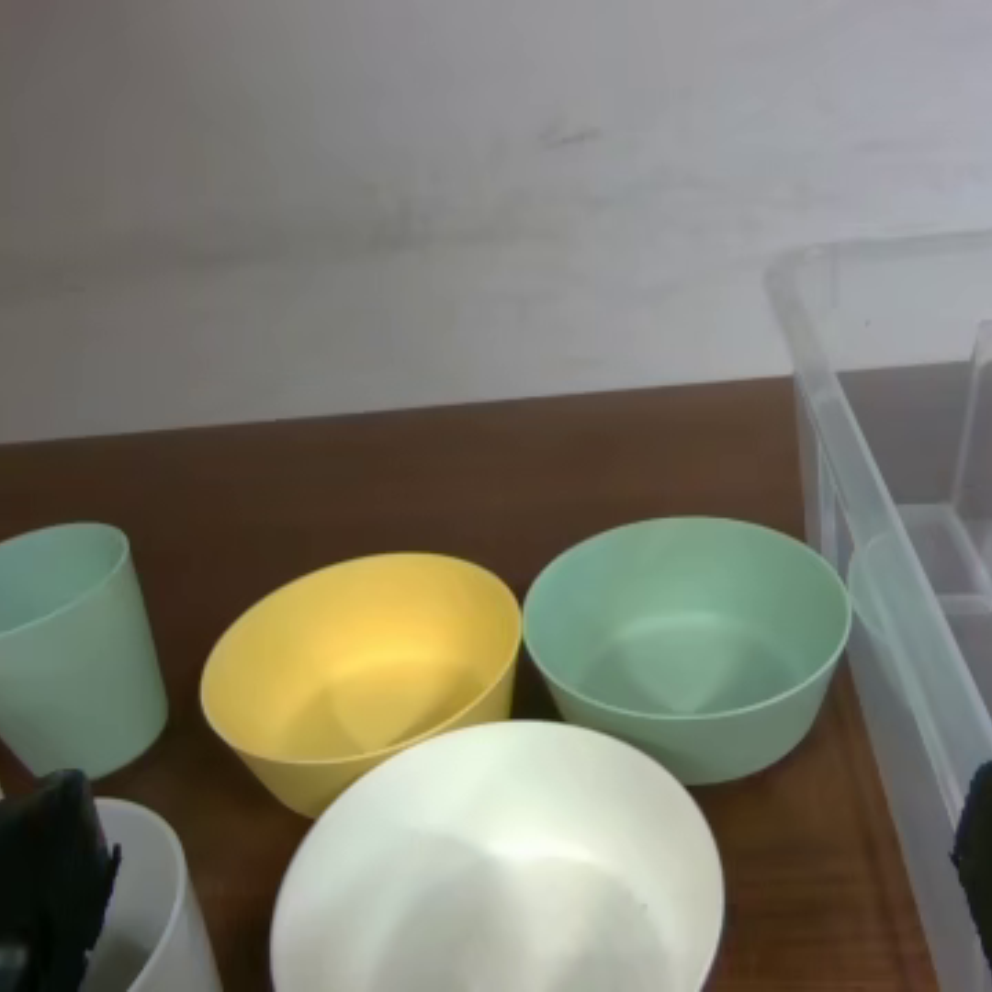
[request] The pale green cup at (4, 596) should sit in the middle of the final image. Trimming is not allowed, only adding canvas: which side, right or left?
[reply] left
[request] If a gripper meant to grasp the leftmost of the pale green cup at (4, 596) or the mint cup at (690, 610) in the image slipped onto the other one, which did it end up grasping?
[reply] the mint cup
